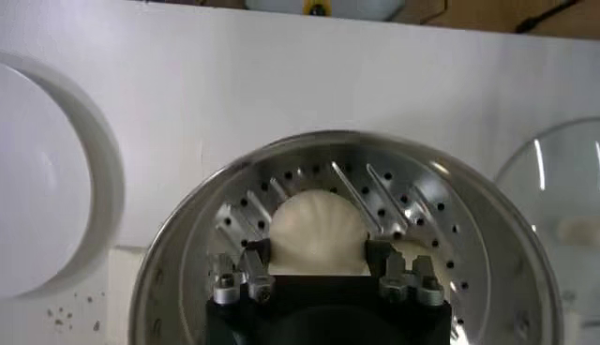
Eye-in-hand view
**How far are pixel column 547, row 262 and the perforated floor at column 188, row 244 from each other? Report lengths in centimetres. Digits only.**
27.2

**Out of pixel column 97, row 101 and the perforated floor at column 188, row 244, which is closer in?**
perforated floor at column 188, row 244

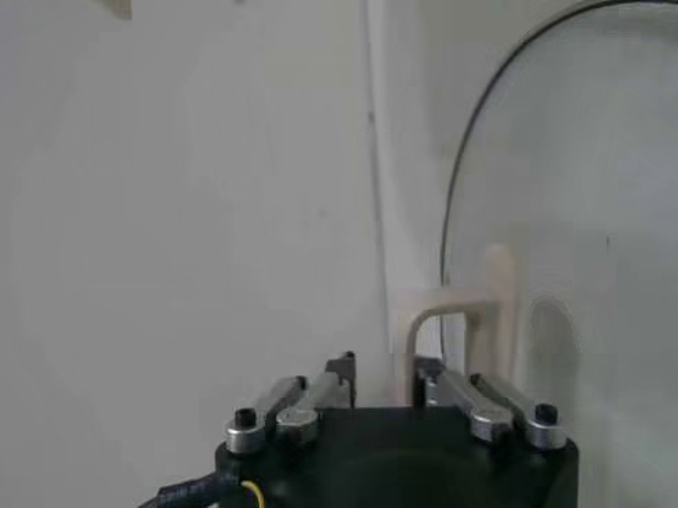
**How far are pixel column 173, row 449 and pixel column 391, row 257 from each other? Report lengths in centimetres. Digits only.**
35.2

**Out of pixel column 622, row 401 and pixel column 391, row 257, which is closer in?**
pixel column 622, row 401

